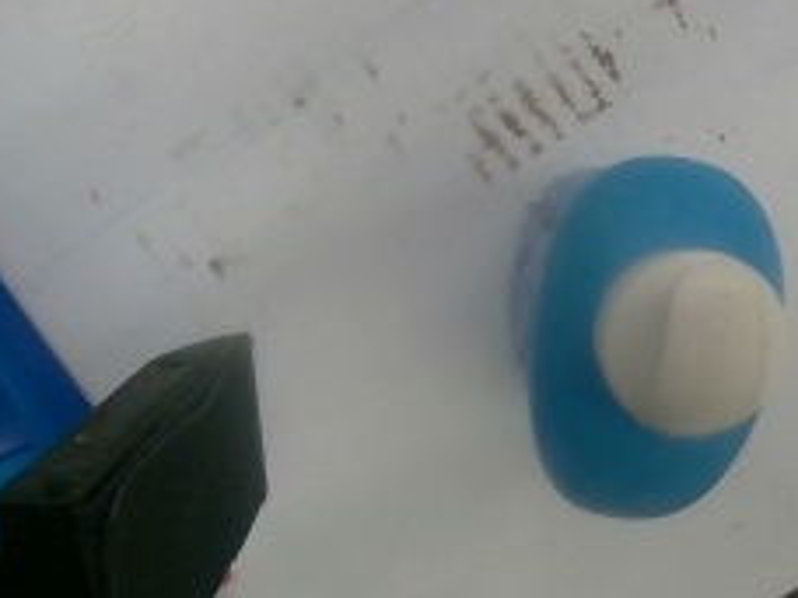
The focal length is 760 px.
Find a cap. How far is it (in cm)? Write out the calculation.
Pixel: (691, 340)
Edges: (596, 344), (778, 344)
Size in the image = 778 − 596 = 182 px
Physical size ≈ 3.0 cm
Distance from the camera = focal length × physical size / size in the image = 760 × 3.0 / 182 = 12.5 cm
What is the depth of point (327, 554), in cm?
33.5
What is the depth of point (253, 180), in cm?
31.4
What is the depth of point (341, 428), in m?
0.328
